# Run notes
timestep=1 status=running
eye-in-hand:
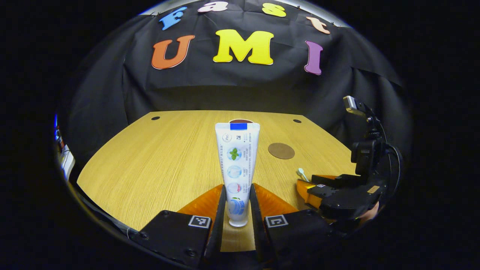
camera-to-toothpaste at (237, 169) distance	110mm
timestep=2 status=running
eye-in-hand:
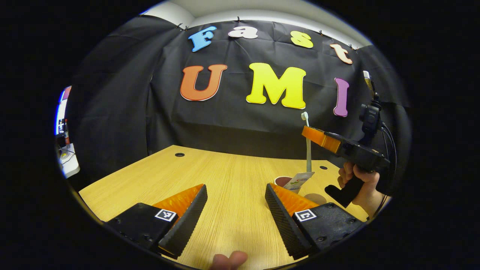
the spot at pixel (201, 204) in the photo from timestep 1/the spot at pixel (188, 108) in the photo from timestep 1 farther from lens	the spot at pixel (188, 108) in the photo from timestep 1
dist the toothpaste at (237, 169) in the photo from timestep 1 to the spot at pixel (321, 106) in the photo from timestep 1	875mm
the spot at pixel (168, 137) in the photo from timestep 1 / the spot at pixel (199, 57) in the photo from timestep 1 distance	521mm
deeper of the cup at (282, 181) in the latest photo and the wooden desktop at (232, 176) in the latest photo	the wooden desktop
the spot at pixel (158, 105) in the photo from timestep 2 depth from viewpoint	622mm
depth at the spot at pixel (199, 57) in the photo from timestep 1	497mm
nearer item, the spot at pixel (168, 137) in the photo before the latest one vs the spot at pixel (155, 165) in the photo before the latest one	the spot at pixel (155, 165) in the photo before the latest one
